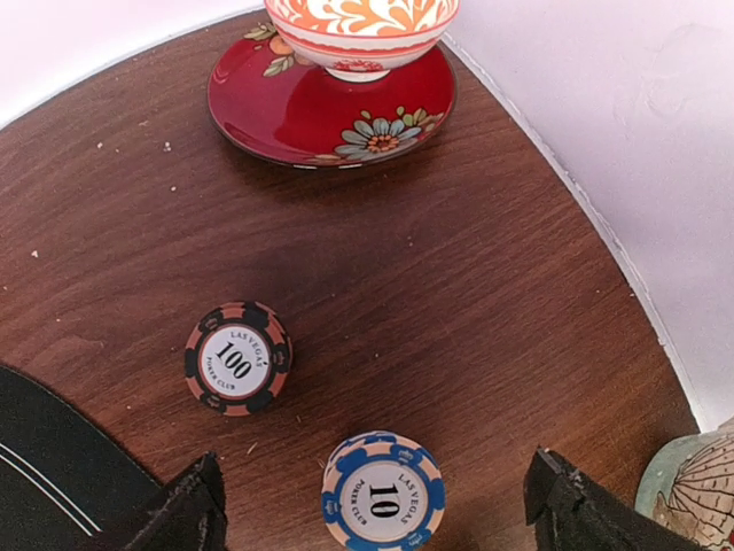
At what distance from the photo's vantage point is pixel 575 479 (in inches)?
2.83

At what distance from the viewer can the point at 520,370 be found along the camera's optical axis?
178mm

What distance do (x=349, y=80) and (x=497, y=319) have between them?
172 mm

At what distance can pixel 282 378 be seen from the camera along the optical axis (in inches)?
5.19

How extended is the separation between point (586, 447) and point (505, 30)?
0.315 metres

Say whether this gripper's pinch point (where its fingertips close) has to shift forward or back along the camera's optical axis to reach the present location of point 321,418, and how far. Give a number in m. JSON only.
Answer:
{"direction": "forward", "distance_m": 0.073}

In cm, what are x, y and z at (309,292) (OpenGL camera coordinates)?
(-3.1, -0.9, -18.7)

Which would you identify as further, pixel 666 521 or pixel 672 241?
pixel 672 241

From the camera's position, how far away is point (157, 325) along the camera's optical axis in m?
0.174

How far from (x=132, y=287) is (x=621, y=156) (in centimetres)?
32.4

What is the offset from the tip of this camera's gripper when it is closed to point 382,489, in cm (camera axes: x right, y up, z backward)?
(0.1, -1.4, -1.9)

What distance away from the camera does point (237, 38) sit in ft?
0.856

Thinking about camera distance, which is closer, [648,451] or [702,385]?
[648,451]

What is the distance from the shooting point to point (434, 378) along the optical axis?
0.574ft

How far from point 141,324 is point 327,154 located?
13.3 cm

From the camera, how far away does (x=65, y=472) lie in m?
0.138

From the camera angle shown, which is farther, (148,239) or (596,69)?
(596,69)

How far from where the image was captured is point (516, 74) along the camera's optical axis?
291 mm

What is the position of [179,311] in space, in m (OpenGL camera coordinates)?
(-0.097, -0.019, -0.178)

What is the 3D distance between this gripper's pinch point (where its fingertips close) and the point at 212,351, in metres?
0.077

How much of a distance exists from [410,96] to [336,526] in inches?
8.99

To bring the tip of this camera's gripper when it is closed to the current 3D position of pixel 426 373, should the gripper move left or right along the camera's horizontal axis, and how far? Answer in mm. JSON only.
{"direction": "right", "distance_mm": 23}

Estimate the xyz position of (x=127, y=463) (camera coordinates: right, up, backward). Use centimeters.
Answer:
(-11.7, -9.1, -14.5)

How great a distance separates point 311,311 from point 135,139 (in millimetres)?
172

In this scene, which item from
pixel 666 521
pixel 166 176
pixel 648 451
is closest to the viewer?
pixel 666 521

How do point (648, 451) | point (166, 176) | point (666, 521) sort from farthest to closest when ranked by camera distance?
1. point (166, 176)
2. point (648, 451)
3. point (666, 521)

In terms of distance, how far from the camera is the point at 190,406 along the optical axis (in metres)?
0.161
